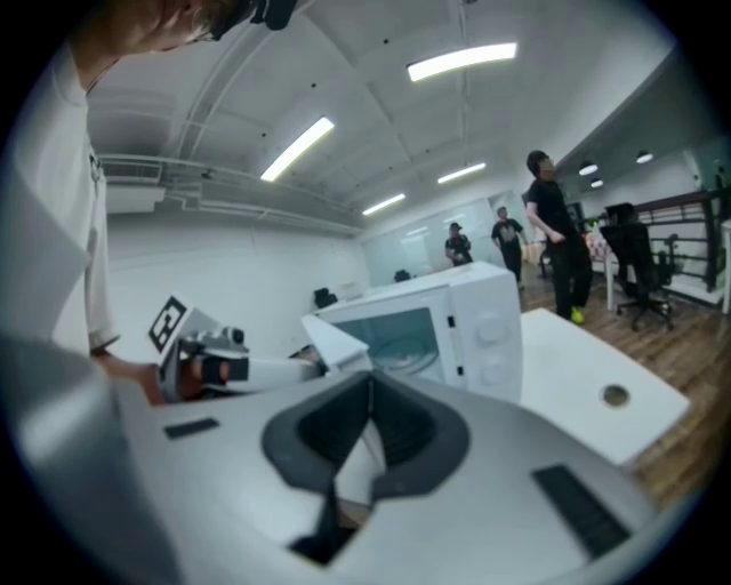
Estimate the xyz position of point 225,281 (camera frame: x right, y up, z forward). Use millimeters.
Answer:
(-2374, 106, 2351)

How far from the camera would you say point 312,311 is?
3779 mm

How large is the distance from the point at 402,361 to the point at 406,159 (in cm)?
507.2

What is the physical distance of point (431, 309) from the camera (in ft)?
0.961

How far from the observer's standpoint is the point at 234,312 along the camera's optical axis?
7.825ft

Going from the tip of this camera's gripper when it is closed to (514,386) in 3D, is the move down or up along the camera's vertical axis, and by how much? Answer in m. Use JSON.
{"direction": "down", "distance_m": 0.113}

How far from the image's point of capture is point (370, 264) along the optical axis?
5.897 metres

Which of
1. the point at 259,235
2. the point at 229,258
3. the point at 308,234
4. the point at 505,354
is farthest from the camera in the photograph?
the point at 308,234

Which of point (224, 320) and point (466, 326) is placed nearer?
point (466, 326)

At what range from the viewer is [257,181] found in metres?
2.704

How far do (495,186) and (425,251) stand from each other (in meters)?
2.911

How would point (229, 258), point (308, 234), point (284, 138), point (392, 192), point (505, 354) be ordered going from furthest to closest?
point (392, 192) → point (308, 234) → point (229, 258) → point (284, 138) → point (505, 354)

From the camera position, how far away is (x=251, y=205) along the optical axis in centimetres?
244.5

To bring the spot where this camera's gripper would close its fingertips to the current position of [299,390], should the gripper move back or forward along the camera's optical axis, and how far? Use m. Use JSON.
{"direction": "back", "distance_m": 0.036}

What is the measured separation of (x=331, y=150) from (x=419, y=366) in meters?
4.085

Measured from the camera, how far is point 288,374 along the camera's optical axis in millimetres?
125

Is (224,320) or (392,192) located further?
(392,192)

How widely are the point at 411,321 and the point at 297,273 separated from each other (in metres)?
3.586

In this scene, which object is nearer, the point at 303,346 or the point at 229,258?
the point at 229,258

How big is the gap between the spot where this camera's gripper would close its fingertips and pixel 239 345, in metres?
0.168

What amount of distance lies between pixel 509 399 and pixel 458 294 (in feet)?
0.722

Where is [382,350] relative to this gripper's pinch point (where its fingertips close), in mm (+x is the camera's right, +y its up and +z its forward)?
(51, -161, 463)

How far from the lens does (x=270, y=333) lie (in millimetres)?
2827

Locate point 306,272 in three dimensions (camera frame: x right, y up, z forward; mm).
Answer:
(-1481, 368, 3910)

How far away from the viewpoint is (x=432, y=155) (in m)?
3.663

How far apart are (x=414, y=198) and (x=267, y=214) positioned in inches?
166.26

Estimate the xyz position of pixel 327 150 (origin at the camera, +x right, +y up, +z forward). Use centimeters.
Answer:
(-86.4, 283.2, 291.8)
